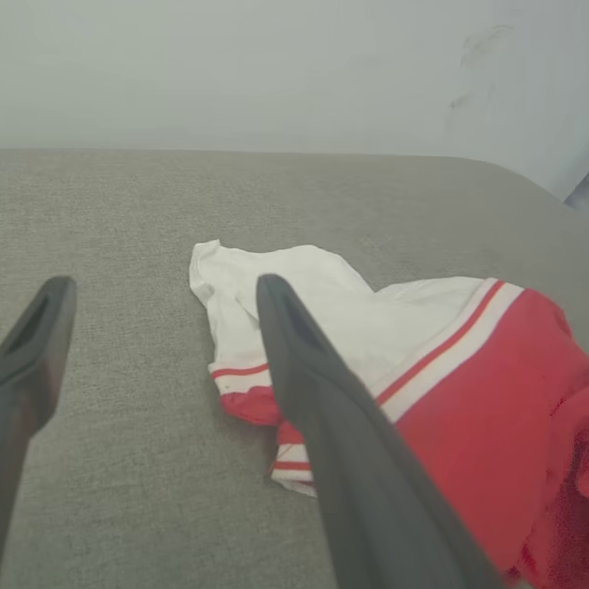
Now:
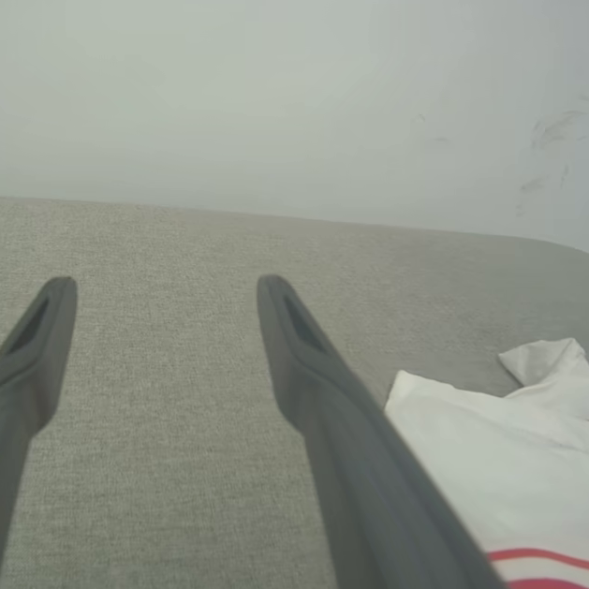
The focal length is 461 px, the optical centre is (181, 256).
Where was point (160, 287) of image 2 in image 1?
[87, 243]
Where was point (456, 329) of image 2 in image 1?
[378, 261]
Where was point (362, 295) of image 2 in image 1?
[290, 234]
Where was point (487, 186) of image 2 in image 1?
[417, 105]
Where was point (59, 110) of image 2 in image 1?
out of view
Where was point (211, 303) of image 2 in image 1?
[139, 257]
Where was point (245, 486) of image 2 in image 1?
[175, 439]
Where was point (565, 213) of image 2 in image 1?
[490, 129]
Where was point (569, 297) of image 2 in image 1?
[485, 218]
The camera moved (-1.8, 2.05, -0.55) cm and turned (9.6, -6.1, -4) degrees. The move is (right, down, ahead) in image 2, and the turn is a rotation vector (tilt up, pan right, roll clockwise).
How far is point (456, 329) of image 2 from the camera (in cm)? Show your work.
In image 1: (378, 261)
Lens distortion: small
Corrected for the turn = (378, 261) rotated by (-9.6, 6.1, 4) degrees = (440, 358)
Shift in y = 358 - 329 = 29 px
Pixels from centre = 358 - 256 = 102 px
Depth = (focal length · move down - pixels from centre · move ahead) / shift = (461 · 2.05 - 102 · (-0.55)) / 29 = (945.05 - (-56.1)) / 29 = 1001.15 / 29 = 34.5 cm
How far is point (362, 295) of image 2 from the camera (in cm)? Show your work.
In image 1: (290, 234)
Lens distortion: small
Corrected for the turn = (290, 234) rotated by (-9.6, 6.1, 4) degrees = (343, 322)
Shift in y = 322 - 295 = 27 px
Pixels from centre = 322 - 256 = 66 px
Depth = (focal length · move down - pixels from centre · move ahead) / shift = (461 · 2.05 - 66 · (-0.55)) / 27 = (945.05 - (-36.3)) / 27 = 981.35 / 27 = 36.3 cm
